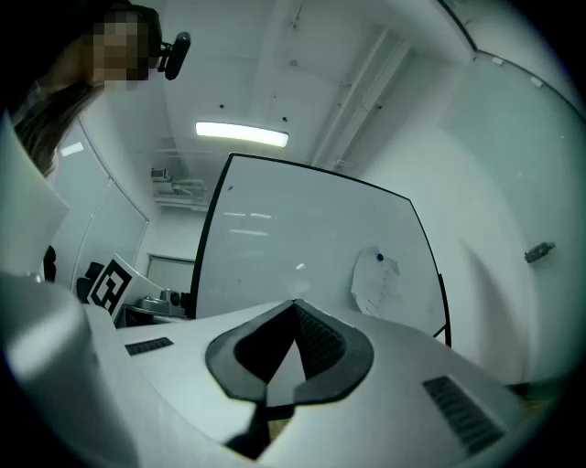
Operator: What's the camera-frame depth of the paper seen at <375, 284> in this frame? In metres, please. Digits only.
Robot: 0.45
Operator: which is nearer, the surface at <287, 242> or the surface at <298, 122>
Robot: surface at <287, 242>
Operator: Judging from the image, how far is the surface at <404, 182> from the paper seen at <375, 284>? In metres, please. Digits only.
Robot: 1.56
